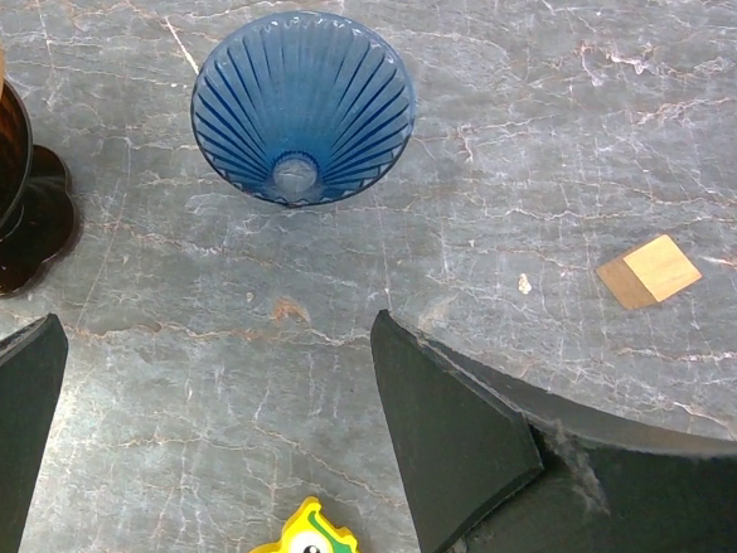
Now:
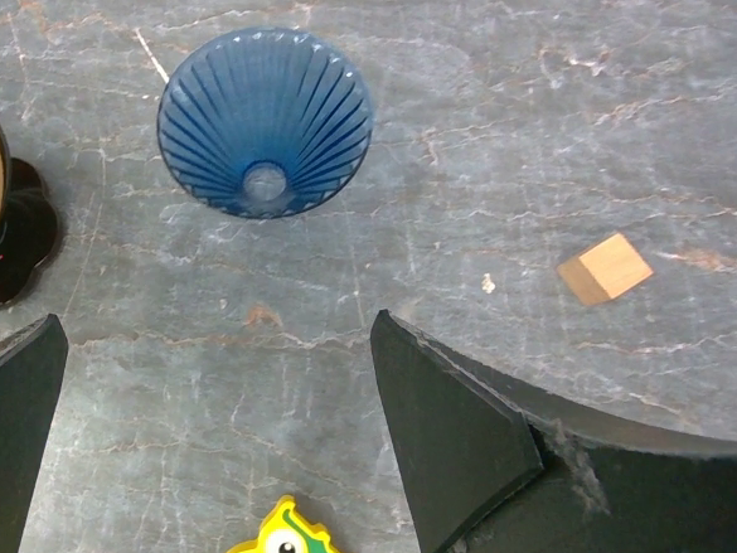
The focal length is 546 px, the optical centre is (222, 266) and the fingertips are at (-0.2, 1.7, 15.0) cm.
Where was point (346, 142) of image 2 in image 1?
[384, 131]
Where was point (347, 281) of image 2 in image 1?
[377, 277]
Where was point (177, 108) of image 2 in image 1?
[211, 92]
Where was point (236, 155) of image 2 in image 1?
[268, 144]
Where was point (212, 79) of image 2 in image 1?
[247, 64]
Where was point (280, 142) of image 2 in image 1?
[312, 134]
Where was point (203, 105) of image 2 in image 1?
[237, 90]
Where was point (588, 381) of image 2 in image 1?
[630, 388]
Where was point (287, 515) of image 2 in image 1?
[313, 518]
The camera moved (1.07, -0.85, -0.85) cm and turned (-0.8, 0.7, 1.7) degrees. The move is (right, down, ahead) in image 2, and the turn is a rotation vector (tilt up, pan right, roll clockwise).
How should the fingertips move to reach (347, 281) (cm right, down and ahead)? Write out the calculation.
In image 1: (377, 277)
Lens distortion: small
Without the rotation = (377, 277) rotated by (0.8, -0.7, -1.7) degrees = (370, 265)
Parallax in x = 370 − 347 = 23 px
Pixels from centre = 370 − 222 = 148 px
Depth = (focal length × move right − pixels from centre × move ahead) / parallax = (546 × 1.07 − 148 × (-0.85)) / 23 = (584.22 − (-125.8)) / 23 = 710.02 / 23 = 30.9 cm
Right of the camera = (x − centre x) × depth / focal length = (347 − 222) × 30.9 / 546 = 7.1 cm
Down from the camera = (y − centre y) × depth / focal length = (281 − 266) × 30.9 / 546 = 0.8 cm
From the fingertips = (right, down, depth) − fingertips = (7.1, 0.8, 30.9) − (-0.2, 1.7, 15.0) = (7.3, -0.9, 15.9) cm
Between the fingers? no
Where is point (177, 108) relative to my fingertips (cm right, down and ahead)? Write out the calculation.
In image 1: (211, 92)
Lens distortion: small
Without the rotation = (211, 92) rotated by (0.8, -0.7, -1.7) degrees = (199, 84)
Parallax in y = 84 − 108 = -24 px
Pixels from centre = 84 − 266 = -182 px
Depth = (focal length × move down − pixels from centre × move ahead) / parallax = (546 × (-0.85) − (-182) × (-0.85)) / (-24) = (-464.1 − 154.7) / (-24) = -618.8 / (-24) = 25.8 cm
Right of the camera = (x − centre x) × depth / focal length = (177 − 222) × 25.8 / 546 = -2.1 cm
Down from the camera = (y − centre y) × depth / focal length = (108 − 266) × 25.8 / 546 = -7.5 cm
From the fingertips = (right, down, depth) − fingertips = (-2.1, -7.5, 25.8) − (-0.2, 1.7, 15.0) = (-1.9, -9.2, 10.8) cm
Between the fingers? no
